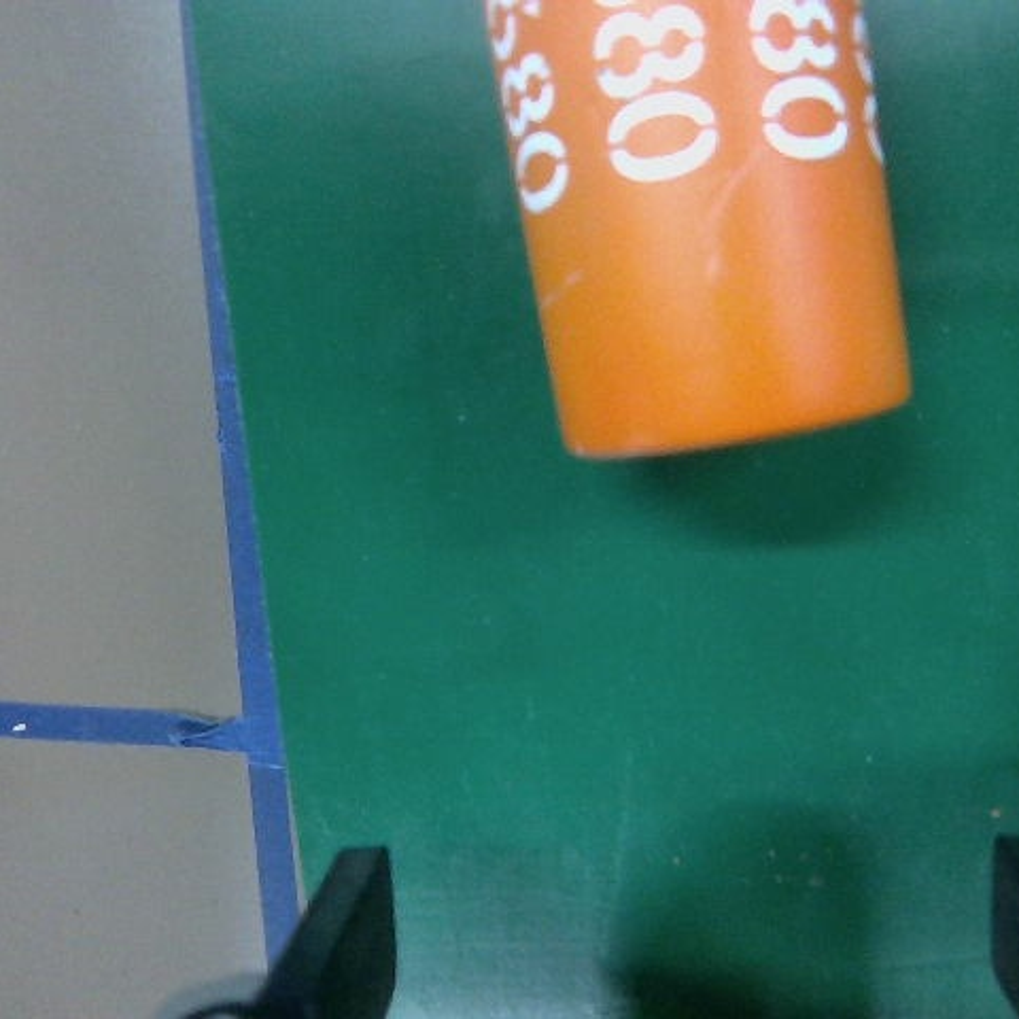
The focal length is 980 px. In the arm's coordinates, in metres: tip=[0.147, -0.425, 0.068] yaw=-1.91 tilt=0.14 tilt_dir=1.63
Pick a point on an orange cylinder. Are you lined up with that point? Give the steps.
Orange cylinder: at (697, 153)
Spot straight below the gripper: (689, 864)
Error right in the picture ≈ 0.005 m
Error up in the picture ≈ 0.104 m
Picture right, in the arm's axes = (cos(yaw), sin(yaw)) = (cos(-1.91), sin(-1.91)) = (-0.333, -0.943)
Picture up, in the arm's axes = (-sin(yaw), cos(yaw)) = (0.943, -0.333)
Move = error right * picture right + error up * picture up = 0.005 * (-0.333, -0.943) + 0.104 * (0.943, -0.333) = (0.096, -0.039) m
New position = tip + move = (0.147, -0.425) + (0.096, -0.039) = (0.243, -0.464) m
Length of the move = sqrt(0.096^2 + (-0.039)^2) = 0.104 m
Lined up (within 0.02 m)? 0.104 >= 0.02, so no
